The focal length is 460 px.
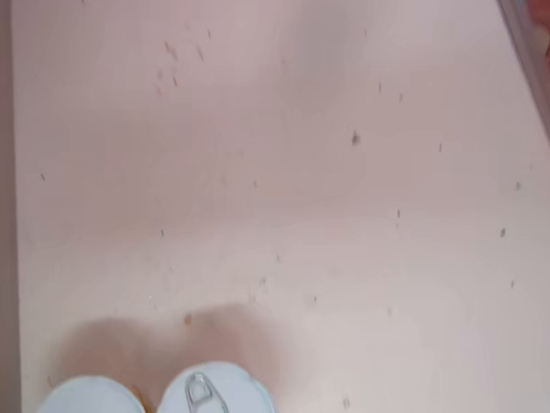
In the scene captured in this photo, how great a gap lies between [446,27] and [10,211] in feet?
1.340

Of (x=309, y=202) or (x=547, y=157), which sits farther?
(x=547, y=157)

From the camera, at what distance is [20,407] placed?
0.290 meters

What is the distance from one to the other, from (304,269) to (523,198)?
18.8 centimetres

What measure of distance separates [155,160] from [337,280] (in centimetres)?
17.2

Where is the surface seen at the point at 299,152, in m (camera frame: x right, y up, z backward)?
(0.016, 0.040, -0.398)

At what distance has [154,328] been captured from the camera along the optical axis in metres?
0.328

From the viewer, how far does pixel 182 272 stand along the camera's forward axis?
13.63 inches

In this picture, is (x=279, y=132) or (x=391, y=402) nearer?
(x=391, y=402)

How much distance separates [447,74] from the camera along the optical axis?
447mm

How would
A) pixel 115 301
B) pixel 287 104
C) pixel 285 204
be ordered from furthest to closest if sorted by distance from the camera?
pixel 287 104 → pixel 285 204 → pixel 115 301

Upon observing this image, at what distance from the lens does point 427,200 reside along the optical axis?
40.1 cm

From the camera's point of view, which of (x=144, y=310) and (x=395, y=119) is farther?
(x=395, y=119)

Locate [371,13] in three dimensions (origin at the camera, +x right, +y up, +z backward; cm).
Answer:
(8.1, 16.1, -45.9)

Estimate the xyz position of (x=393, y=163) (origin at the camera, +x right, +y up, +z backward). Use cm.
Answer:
(9.2, 3.1, -40.8)

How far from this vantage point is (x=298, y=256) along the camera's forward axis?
367 mm

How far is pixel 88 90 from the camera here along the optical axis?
0.388 meters

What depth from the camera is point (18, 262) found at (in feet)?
1.072

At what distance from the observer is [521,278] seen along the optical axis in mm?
390

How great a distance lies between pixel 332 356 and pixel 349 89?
0.215m

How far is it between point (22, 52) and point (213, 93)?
17.6cm

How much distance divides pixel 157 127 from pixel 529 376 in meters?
0.336

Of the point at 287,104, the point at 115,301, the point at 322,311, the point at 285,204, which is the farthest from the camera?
the point at 287,104
